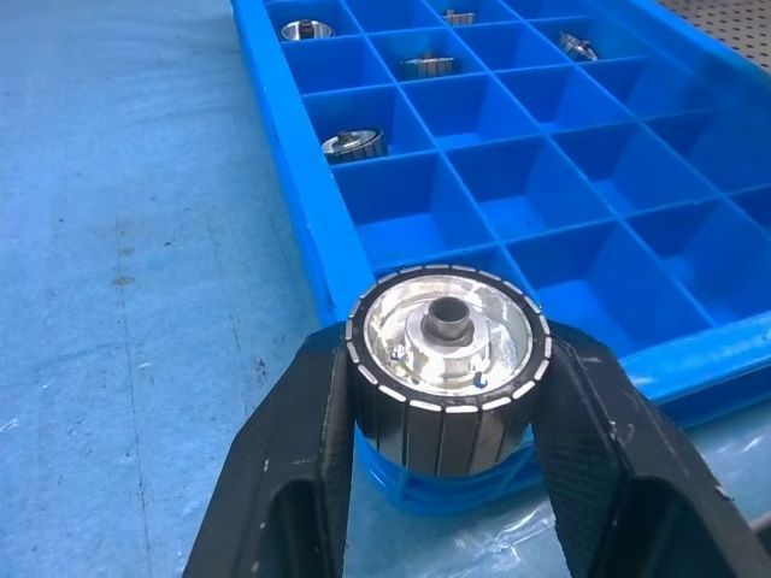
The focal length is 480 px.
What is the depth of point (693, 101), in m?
0.252
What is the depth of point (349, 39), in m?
0.262
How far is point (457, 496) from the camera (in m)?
0.132
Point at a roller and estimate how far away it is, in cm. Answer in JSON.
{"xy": [446, 349], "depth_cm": 8.0}
